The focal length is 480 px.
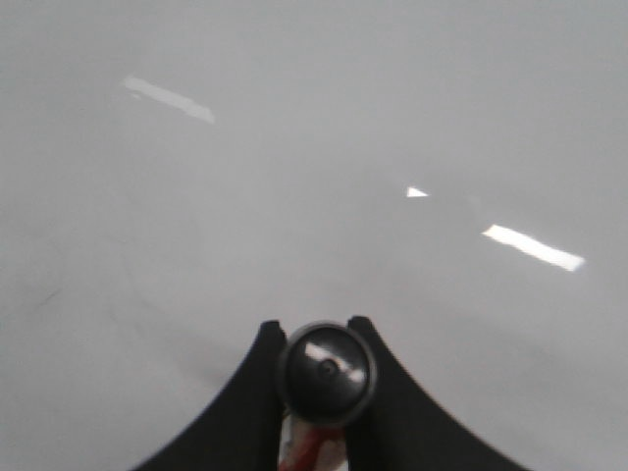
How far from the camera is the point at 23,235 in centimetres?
22.5

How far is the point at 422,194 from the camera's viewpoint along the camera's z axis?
0.18m

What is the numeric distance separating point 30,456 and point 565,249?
0.25 metres

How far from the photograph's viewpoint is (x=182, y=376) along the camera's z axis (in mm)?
207

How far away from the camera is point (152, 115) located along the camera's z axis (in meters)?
0.21

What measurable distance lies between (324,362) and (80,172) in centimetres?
18.1

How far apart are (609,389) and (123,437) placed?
0.644ft

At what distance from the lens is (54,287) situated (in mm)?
222

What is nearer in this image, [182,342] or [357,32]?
[357,32]

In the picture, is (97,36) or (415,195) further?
(97,36)

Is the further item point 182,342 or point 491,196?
point 182,342

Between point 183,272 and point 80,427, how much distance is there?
0.09 metres

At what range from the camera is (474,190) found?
0.571 ft

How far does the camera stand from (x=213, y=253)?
7.95 inches

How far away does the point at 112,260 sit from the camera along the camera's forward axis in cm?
21.4

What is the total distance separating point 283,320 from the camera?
0.20 meters

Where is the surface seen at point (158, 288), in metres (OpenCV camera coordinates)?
(-0.069, 0.028, 0.209)

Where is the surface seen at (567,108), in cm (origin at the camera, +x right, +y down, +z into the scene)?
(8.5, -4.0, 16.4)

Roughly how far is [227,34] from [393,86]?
72 mm

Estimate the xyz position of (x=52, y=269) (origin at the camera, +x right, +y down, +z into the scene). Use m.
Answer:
(-0.121, 0.020, 0.222)
